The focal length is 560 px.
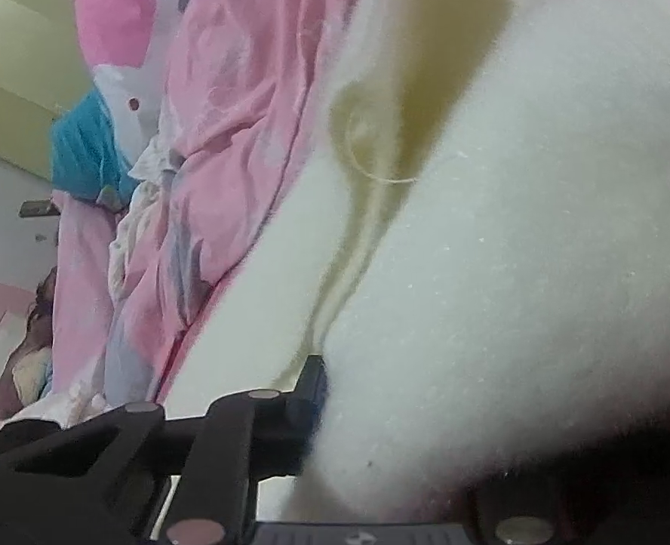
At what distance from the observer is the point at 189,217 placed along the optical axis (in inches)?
23.88

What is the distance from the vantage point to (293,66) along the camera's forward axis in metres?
0.46

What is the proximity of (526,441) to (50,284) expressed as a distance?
4.835 feet

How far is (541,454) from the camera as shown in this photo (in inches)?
2.92

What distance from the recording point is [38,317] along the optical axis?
1353mm

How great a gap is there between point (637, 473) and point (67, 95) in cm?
232.6

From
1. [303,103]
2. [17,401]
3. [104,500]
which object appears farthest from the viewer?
[17,401]

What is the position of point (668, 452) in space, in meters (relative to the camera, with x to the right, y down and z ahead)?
(0.048, 0.027, 0.069)

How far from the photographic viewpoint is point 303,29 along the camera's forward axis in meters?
0.43

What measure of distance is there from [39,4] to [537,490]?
2.35 meters

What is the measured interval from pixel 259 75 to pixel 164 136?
222 mm

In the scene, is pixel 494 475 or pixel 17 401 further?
pixel 17 401

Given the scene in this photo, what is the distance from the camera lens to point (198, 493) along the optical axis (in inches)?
2.64

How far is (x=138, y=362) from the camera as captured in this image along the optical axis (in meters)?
0.76

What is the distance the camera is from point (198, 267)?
2.051 feet

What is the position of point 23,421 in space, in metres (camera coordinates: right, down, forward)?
(-0.404, 0.197, 0.637)

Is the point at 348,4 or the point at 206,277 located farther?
the point at 206,277

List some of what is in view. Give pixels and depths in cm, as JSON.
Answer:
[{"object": "pale yellow cabinet", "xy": [4, 50], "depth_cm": 186.0}]
